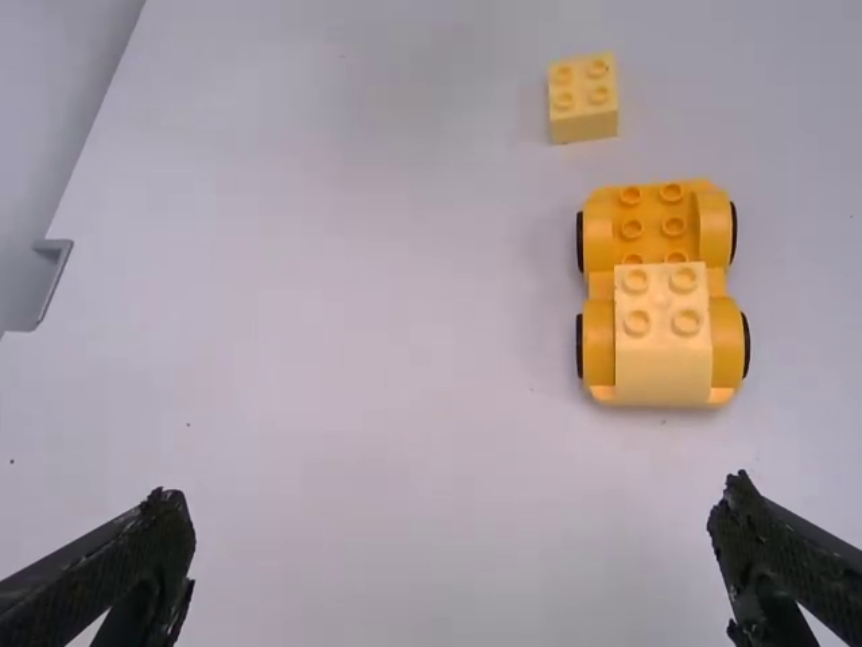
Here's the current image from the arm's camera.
Would it be wrong to say the deeper yellow studded block at [582, 84] is in the right half of the picture?
Answer: no
Suppose a sheet of paper hides the photo's right half. Would most of the deeper yellow studded block at [582, 84] be hidden?
Answer: yes
Moving the pale-yellow block at [663, 329] which way, right or left, would make it less off-centre in the picture?
Answer: left
